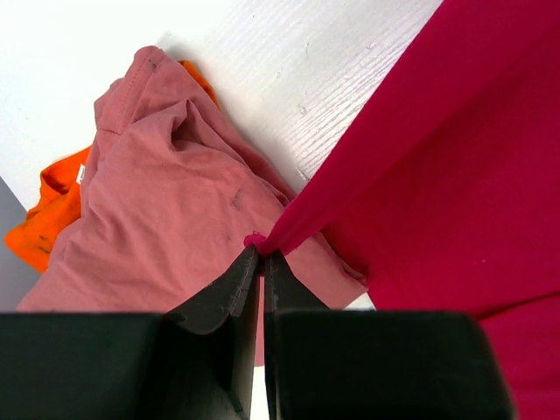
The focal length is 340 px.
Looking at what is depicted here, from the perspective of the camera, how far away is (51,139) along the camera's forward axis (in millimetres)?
328

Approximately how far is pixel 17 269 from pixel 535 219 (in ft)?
1.58

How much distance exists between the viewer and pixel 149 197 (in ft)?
0.74

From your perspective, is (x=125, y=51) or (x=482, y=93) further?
(x=125, y=51)

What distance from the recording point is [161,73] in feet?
0.74

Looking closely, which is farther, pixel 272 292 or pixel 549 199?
pixel 549 199

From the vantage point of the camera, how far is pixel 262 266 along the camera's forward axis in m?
0.12

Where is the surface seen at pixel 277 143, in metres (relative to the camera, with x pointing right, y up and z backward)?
(0.001, 0.052, -0.245)

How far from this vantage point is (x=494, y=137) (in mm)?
189

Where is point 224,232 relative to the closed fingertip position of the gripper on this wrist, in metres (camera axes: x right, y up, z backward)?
(-0.029, 0.006, -0.076)

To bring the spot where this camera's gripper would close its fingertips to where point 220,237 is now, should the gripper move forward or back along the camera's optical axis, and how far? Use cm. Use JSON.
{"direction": "forward", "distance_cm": 7.9}

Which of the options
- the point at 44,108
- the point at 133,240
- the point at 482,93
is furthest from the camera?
the point at 44,108

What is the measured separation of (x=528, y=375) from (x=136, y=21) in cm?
37.7

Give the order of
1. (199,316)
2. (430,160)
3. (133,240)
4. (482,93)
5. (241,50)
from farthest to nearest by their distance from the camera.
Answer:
(133,240) > (241,50) > (430,160) > (482,93) > (199,316)

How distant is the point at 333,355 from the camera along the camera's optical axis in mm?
32

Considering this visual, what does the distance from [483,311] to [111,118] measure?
0.28 m

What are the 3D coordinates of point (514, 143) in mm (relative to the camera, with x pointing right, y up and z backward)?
(131, 40, -187)

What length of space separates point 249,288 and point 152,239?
0.18 m

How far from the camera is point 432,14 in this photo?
0.17 meters

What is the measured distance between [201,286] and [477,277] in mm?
188

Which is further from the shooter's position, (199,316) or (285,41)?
(285,41)

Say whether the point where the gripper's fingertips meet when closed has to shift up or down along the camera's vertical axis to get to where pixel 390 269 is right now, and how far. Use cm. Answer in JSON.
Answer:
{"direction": "down", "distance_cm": 2.1}

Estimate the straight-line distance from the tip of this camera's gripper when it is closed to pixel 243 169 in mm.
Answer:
77

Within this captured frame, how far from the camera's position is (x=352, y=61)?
211 mm

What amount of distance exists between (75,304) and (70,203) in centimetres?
9.0

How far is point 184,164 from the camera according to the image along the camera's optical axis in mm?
206

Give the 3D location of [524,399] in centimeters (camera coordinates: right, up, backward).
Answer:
(17.0, -12.6, -23.2)
